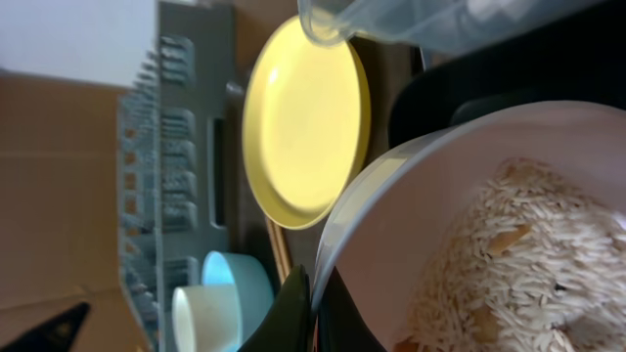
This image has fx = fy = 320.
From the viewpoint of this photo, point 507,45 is 127 millimeters away.
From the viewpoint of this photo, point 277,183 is 333 millimeters away.
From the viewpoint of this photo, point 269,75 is 327 millimeters away.
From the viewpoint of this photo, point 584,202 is 123 millimeters away.
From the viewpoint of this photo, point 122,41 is 726 millimeters away.
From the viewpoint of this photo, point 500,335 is 134 millimeters away.
